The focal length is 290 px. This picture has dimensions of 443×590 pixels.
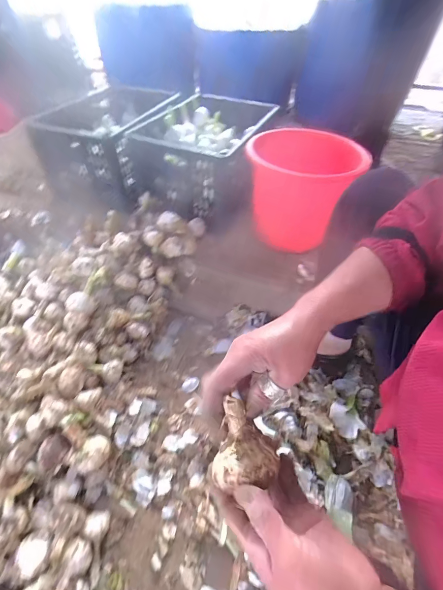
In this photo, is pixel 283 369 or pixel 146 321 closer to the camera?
pixel 283 369

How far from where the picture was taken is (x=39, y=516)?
18.70 inches

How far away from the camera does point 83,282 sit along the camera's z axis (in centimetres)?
68.7

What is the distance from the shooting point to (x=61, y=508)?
46.8cm

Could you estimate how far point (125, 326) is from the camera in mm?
670

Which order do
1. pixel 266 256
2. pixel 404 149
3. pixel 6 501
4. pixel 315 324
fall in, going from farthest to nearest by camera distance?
pixel 404 149
pixel 266 256
pixel 6 501
pixel 315 324

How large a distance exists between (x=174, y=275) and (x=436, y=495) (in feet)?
2.115

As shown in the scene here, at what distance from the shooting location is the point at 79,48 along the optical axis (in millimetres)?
1689

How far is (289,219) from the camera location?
2.317 feet

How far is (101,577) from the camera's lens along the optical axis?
462 mm

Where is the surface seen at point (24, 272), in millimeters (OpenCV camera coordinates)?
(-560, -63, 817)

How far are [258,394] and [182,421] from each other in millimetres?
410

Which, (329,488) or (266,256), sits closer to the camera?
(329,488)

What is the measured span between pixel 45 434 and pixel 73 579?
21.6cm

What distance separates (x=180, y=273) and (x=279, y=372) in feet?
1.789

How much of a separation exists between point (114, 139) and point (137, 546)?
885 millimetres

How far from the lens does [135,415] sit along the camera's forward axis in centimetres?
58.4

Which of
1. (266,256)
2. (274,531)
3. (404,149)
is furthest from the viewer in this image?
(404,149)

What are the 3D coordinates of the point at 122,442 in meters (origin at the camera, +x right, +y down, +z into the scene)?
(-0.190, 0.284, 0.553)

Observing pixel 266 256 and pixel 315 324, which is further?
pixel 266 256

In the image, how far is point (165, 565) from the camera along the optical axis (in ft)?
1.563

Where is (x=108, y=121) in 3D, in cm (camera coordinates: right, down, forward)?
(-39.3, -60.6, 100.3)

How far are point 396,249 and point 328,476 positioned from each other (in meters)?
0.482
